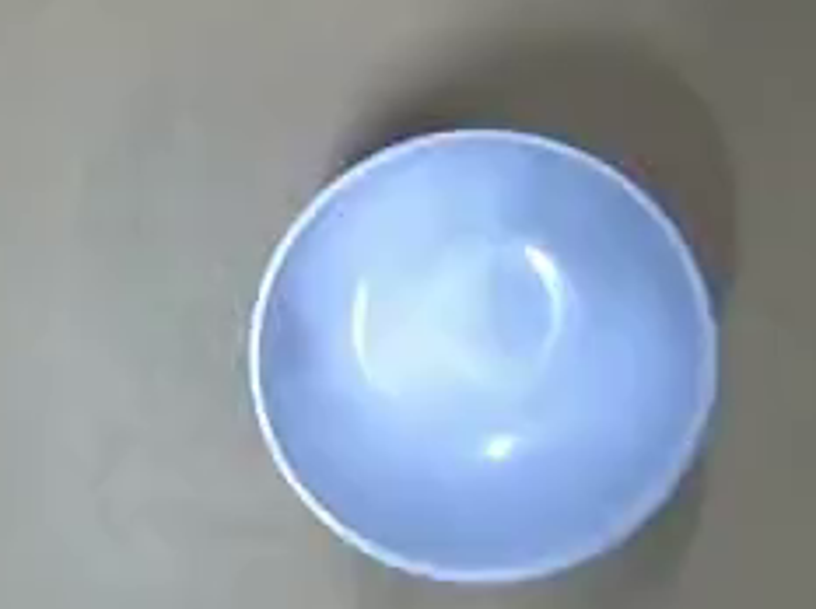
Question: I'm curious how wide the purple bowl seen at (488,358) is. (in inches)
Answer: 5.5 inches

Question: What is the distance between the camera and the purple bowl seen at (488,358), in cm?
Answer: 43.7 centimeters

